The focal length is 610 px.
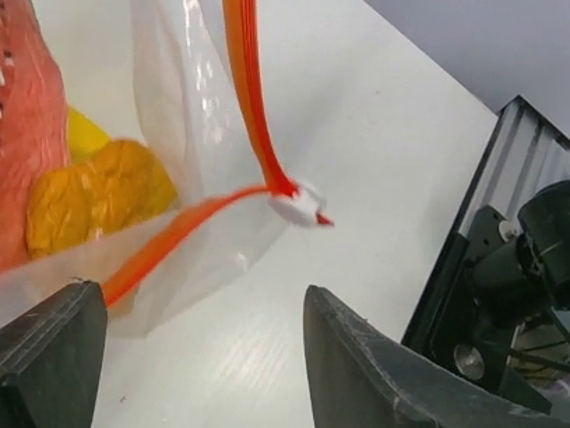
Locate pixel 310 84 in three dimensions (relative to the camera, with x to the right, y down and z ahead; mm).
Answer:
(23, -122, 583)

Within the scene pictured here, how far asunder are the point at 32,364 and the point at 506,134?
2.260 feet

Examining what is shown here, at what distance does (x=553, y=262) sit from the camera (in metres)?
0.46

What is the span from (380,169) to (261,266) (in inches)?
7.05

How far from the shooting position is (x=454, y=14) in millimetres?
717

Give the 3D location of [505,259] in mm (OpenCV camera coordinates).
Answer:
(177, 37, 512)

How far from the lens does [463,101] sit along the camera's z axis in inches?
27.79

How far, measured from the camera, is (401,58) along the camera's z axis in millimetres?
685

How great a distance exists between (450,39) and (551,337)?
36.1 centimetres

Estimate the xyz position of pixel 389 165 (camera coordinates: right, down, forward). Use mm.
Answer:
(95, -45, 582)

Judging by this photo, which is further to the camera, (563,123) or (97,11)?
(563,123)

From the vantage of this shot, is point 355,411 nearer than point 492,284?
Yes

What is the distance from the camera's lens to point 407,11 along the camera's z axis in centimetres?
73.5

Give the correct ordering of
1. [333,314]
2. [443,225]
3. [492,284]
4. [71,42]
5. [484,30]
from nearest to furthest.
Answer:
[333,314] < [71,42] < [492,284] < [443,225] < [484,30]

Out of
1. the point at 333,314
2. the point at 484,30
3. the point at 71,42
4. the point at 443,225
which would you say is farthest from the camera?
the point at 484,30

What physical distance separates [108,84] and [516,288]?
362 millimetres

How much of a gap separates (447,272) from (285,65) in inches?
9.45

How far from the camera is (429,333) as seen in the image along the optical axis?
1.634 feet

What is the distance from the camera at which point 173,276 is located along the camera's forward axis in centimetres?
40.5

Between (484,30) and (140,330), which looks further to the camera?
(484,30)

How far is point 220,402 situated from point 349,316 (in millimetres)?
284

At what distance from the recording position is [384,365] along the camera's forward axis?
93 mm

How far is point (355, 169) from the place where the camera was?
555 millimetres
